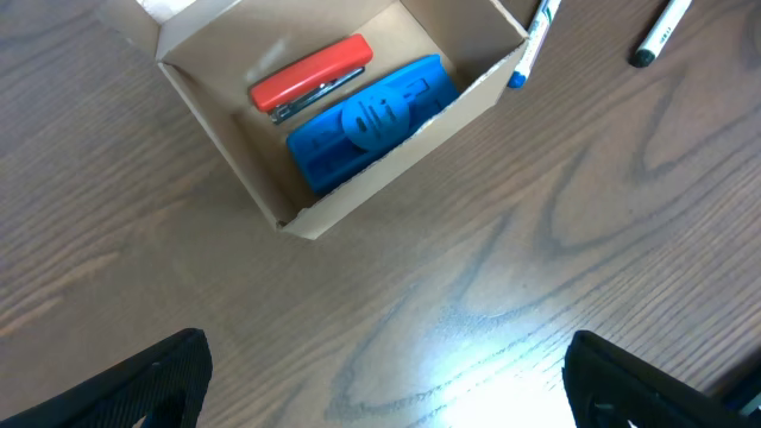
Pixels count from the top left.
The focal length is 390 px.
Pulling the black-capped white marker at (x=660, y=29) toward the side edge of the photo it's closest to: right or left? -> right
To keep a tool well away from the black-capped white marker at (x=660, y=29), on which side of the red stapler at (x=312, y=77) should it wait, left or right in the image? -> left
